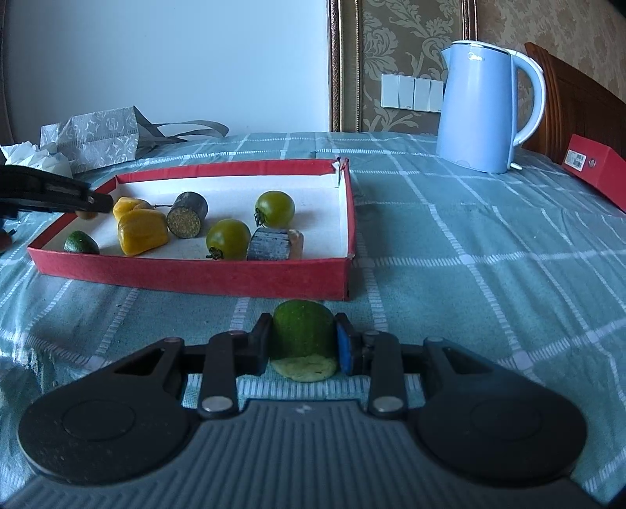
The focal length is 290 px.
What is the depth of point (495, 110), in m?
0.370
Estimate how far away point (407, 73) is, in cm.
60.5
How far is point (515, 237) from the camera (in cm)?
24.6
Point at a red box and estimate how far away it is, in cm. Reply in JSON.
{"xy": [318, 278], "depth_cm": 17.5}
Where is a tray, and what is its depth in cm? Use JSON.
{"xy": [320, 191], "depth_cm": 32.3}
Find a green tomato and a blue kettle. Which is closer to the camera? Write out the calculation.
Green tomato: at (274, 209), depth ≈ 24.8 cm
Blue kettle: at (479, 135), depth ≈ 40.1 cm
Comparison: 24.8 < 40.1
Closer to the camera: green tomato
